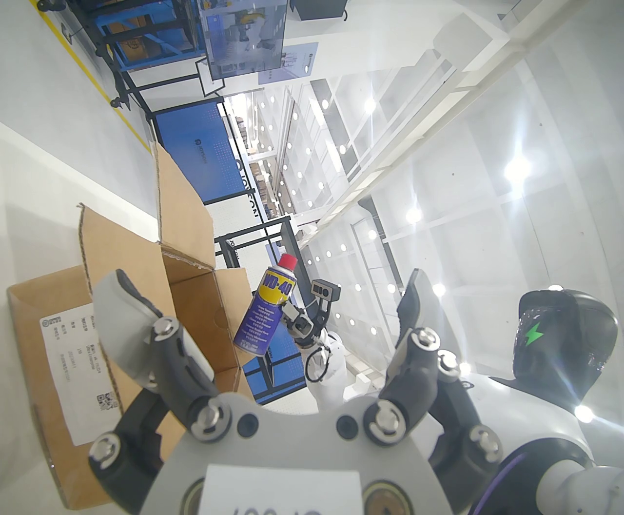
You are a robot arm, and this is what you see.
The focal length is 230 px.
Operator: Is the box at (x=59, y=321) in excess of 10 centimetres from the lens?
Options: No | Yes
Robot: Yes
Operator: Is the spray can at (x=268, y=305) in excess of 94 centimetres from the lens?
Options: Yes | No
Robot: No
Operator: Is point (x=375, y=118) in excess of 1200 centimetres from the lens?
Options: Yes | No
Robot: No
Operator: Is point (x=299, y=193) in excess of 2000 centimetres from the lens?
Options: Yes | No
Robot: No
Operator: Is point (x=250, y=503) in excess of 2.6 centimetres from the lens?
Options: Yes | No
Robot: Yes
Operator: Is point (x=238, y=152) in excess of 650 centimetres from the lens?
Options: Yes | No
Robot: No
